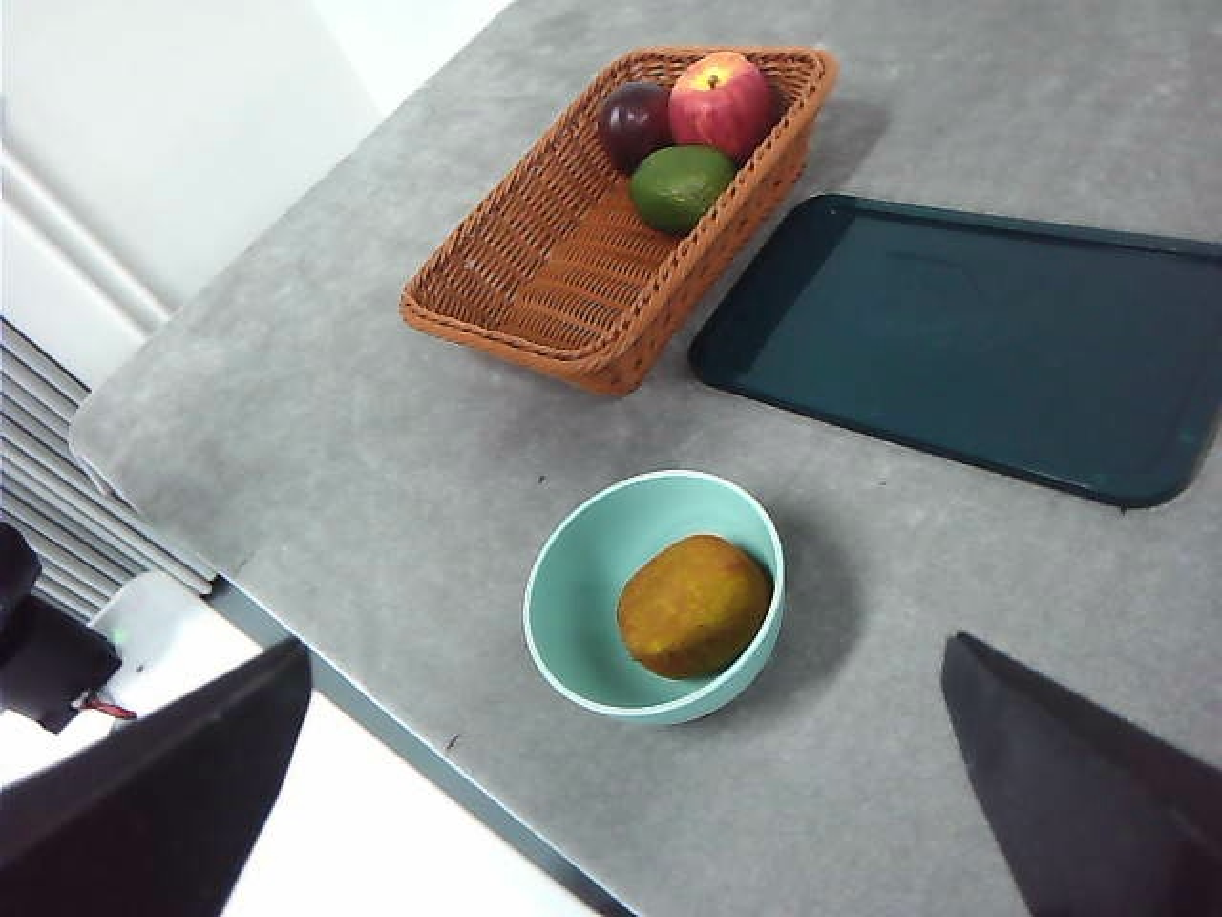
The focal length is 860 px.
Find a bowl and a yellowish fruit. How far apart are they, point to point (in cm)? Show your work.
Bowl: at (583, 602), depth ≈ 41.5 cm
Yellowish fruit: at (694, 606), depth ≈ 37.2 cm
Offset across the image ≈ 5.0 cm
Depth offset = 41.5 - 37.2 = 4.3 cm
Total distance = sqrt(offset across the image^2 + depth offset^2) = sqrt(5.0^2 + 4.3^2) = 6.6 cm
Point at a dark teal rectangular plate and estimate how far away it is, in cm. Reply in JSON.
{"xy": [974, 344], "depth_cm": 45.4}
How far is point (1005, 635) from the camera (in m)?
0.364
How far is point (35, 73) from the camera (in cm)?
119.9
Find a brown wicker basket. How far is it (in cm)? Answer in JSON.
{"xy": [573, 268], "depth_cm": 60.7}
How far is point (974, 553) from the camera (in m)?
0.390
